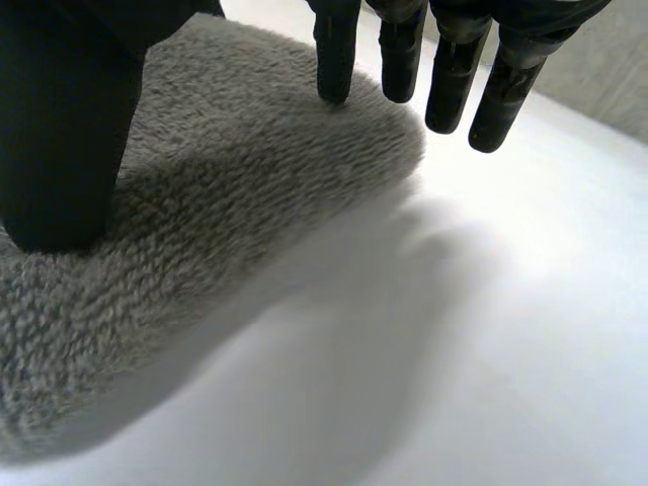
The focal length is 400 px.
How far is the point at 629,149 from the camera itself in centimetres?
48.5

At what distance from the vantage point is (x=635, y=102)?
1.698 ft

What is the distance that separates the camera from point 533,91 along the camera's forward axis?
57.5 centimetres

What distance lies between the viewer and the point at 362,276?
0.963 feet

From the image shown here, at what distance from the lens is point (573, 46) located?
1.818 feet

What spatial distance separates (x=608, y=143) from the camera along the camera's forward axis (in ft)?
1.60

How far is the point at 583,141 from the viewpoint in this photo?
0.48m
